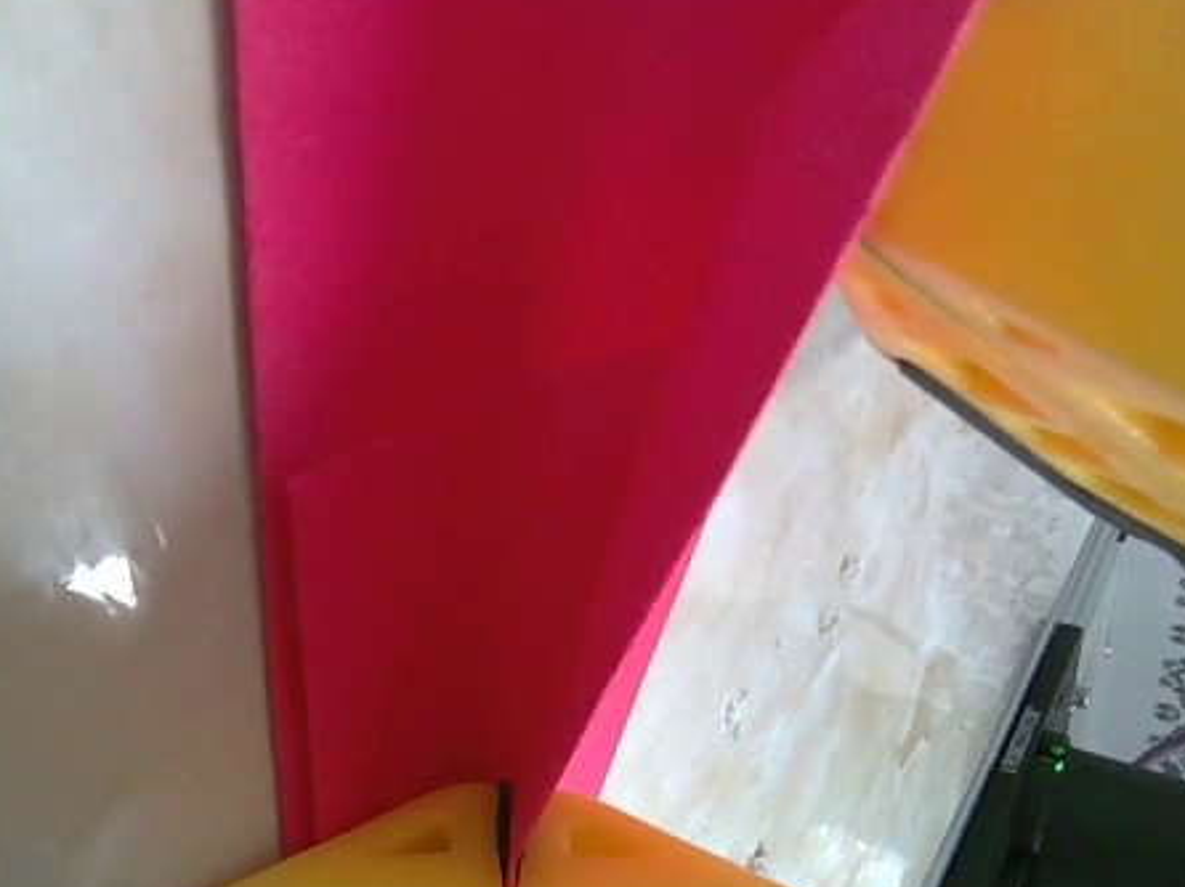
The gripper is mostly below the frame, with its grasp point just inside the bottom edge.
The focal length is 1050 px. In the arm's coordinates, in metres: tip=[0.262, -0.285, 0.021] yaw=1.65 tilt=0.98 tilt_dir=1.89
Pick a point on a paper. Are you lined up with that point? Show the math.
Paper: pixel (583, 80)
Where the gripper would land if lowered vertically: (448, 817)
Error right in the picture ≈ -0.001 m
Error up in the picture ≈ 0.064 m
Picture right, in the arm's axes = (cos(yaw), sin(yaw)) = (cos(1.65), sin(1.65)) = (-0.079, 0.997)
Picture up, in the arm's axes = (-sin(yaw), cos(yaw)) = (-0.997, -0.079)
Move = error right · picture right + error up · picture up = -0.001 · (-0.079, 0.997) + 0.064 · (-0.997, -0.079) = (-0.064, -0.006) m
New position = tip + move = (0.262, -0.285) + (-0.064, -0.006) = (0.198, -0.291) m
Distance to move = √((-0.064)² + (-0.006)²) = 0.064 m
Lined up (within 0.02 m)? 0.064 ≥ 0.02, so no
